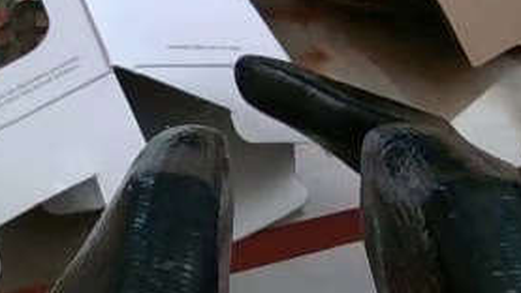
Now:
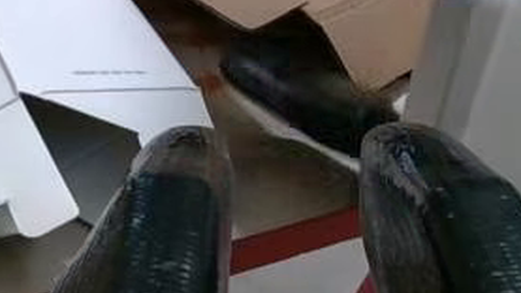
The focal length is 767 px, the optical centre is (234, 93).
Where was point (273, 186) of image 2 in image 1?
hidden
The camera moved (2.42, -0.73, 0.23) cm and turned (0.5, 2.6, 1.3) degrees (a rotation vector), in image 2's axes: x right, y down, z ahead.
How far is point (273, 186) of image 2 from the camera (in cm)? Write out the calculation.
Match in image 1: hidden, so can't triangulate
Depth ≈ 22.5 cm
